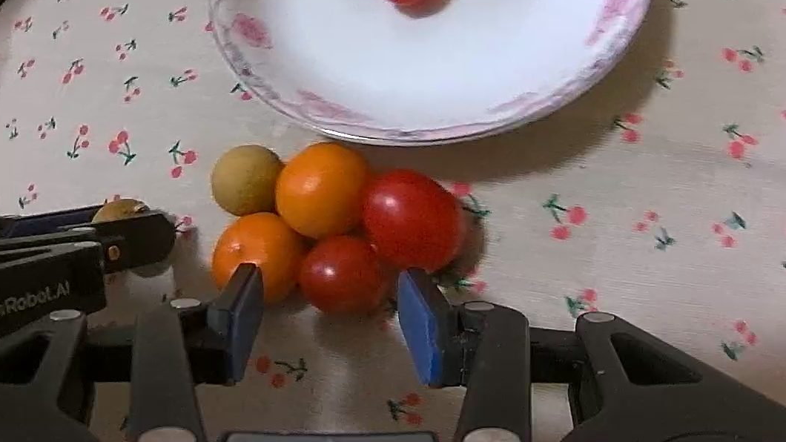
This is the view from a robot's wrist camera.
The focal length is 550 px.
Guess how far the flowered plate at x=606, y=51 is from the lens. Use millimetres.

171 mm

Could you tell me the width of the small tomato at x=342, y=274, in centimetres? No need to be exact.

3 cm

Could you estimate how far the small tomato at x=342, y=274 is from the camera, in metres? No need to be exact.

0.18 m

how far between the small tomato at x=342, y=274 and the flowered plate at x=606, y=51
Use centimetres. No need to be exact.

12 cm

